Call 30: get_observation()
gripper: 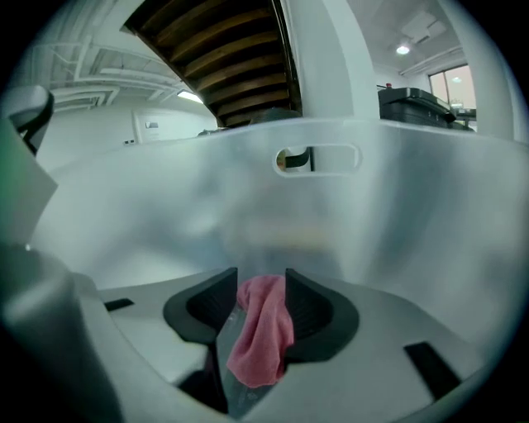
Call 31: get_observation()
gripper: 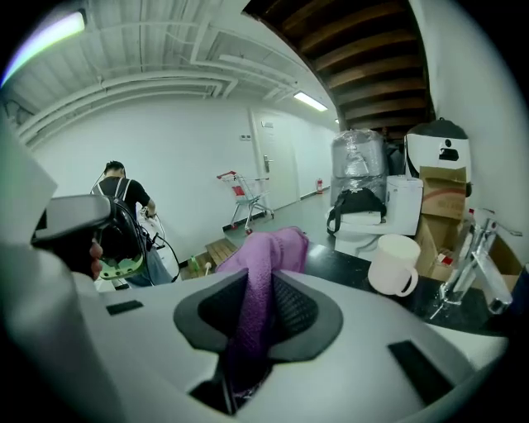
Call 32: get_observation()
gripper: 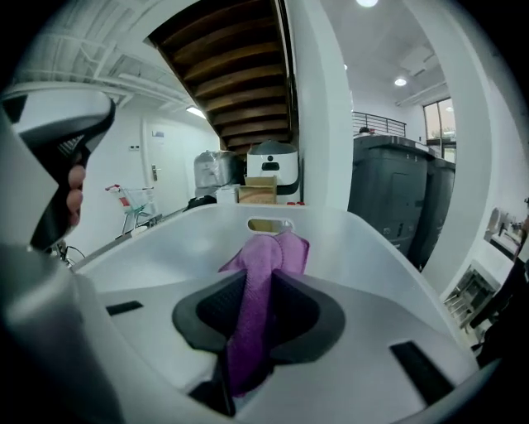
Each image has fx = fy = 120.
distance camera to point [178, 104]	1.8 m
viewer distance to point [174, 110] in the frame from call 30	2.1 m
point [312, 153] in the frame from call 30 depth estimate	1.2 m
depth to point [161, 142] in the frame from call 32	2.1 m
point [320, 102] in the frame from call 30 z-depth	0.6 m
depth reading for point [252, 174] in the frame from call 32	1.2 m
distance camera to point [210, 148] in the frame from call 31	1.7 m
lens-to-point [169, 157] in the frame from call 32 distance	2.3 m
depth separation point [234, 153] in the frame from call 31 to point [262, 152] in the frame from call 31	0.3 m
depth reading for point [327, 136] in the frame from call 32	0.4 m
